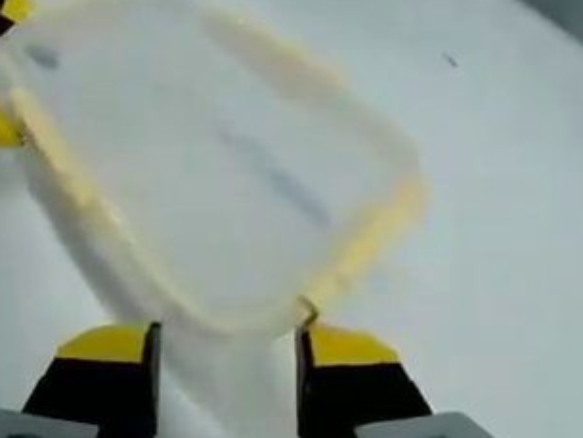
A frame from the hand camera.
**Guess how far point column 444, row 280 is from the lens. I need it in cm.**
20.5 cm

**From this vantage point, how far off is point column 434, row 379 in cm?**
17.0 cm

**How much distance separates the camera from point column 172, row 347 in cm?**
15.1 cm

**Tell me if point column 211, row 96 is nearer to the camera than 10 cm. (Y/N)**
N

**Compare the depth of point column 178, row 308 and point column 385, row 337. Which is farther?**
point column 385, row 337

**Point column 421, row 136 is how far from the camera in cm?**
27.5 cm

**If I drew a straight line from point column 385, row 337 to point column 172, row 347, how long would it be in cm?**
9.2 cm

